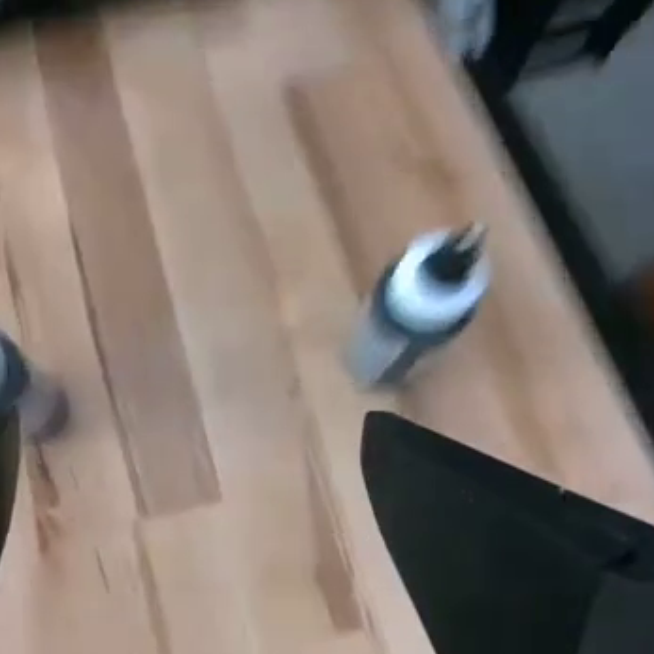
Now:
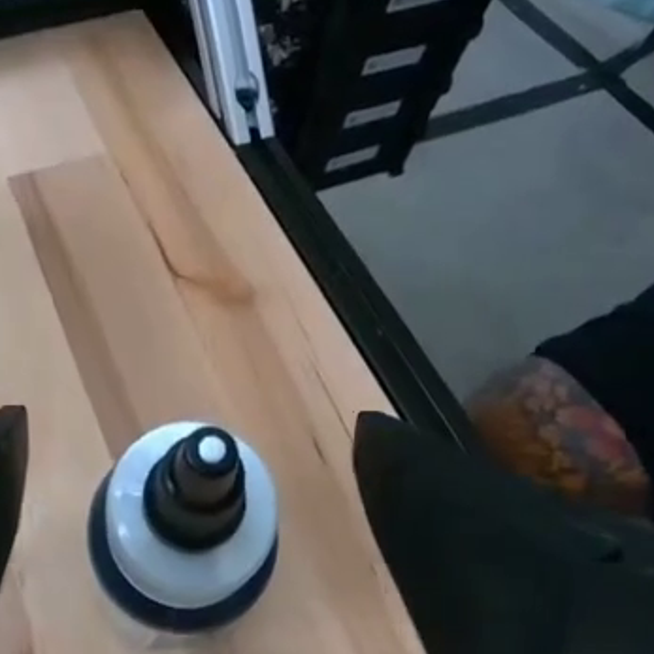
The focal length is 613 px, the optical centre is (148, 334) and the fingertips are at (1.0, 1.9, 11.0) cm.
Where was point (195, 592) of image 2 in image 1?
[431, 323]
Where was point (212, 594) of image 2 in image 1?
[437, 324]
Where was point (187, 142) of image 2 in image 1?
[409, 54]
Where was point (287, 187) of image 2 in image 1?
[483, 93]
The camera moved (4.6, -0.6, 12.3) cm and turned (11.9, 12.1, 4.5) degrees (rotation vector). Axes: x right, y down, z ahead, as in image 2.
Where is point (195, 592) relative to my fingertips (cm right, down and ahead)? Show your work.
Same point in image 1: (431, 323)
Lens distortion: small
Without the rotation = (431, 323) rotated by (-11.9, -12.1, -4.5) degrees = (292, 432)
Disparity in y = 432 - 592 = -160 px
Pixels from centre = 432 - 334 = 98 px
Depth = (focal length × move down - pixels from centre × move ahead) / disparity = (613 × (-0.6) - 98 × 12.3) / (-160) = (-367.8 - 1205.4) / (-160) = -1573.2 / (-160) = 9.8 cm
Right of the camera = (x - centre x) × depth / focal length = (195 - 148) × 9.8 / 613 = 0.8 cm
Down from the camera = (y - centre y) × depth / focal length = (592 - 334) × 9.8 / 613 = 4.1 cm
Offset = (right, down, depth) - fingertips = (0.8, 4.1, 9.8) - (1.0, 1.9, 11.0) = (-0.2, 2.2, -1.2) cm
Between the fingers? maybe
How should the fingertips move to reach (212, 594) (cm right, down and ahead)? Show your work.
Same point in image 1: (437, 324)
Lens distortion: small
Without the rotation = (437, 324) rotated by (-11.9, -12.1, -4.5) degrees = (297, 433)
Disparity in y = 433 - 594 = -161 px
Pixels from centre = 433 - 334 = 99 px
Depth = (focal length × move down - pixels from centre × move ahead) / disparity = (613 × (-0.6) - 99 × 12.3) / (-161) = (-367.8 - 1217.7) / (-161) = -1585.5 / (-161) = 9.8 cm
Right of the camera = (x - centre x) × depth / focal length = (212 - 148) × 9.8 / 613 = 1.0 cm
Down from the camera = (y - centre y) × depth / focal length = (594 - 334) × 9.8 / 613 = 4.2 cm
Offset = (right, down, depth) - fingertips = (1.0, 4.2, 9.8) - (1.0, 1.9, 11.0) = (0.0, 2.3, -1.2) cm
Between the fingers? no
